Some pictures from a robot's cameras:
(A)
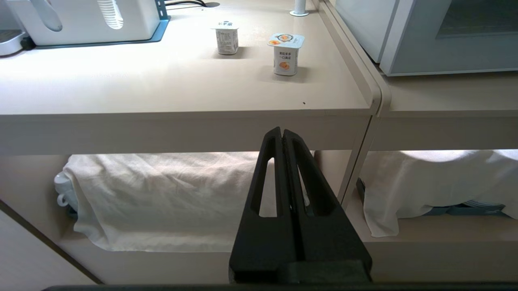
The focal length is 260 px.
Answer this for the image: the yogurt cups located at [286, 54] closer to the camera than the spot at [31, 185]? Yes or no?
Yes.
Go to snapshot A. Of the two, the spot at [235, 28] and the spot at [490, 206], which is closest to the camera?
The spot at [235, 28].
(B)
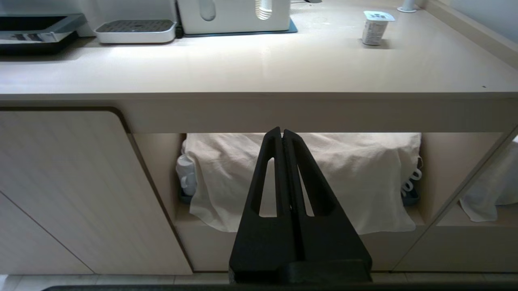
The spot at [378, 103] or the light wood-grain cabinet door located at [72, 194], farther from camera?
The light wood-grain cabinet door located at [72, 194].
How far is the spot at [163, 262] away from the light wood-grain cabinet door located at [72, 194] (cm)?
45.7cm.
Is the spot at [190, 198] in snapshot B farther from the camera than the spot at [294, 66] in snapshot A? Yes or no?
Yes.
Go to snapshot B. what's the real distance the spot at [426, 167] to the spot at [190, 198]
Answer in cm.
76.8cm.
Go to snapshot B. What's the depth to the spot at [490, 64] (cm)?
56.1cm.
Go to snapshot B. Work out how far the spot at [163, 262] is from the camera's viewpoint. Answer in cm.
100.3cm.
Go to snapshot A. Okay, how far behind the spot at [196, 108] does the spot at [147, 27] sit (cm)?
19.6cm.
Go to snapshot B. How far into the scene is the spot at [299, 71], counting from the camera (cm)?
54.3cm.
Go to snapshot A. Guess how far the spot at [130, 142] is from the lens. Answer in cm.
48.2cm.
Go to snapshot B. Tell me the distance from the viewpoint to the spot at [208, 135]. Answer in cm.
84.5cm.
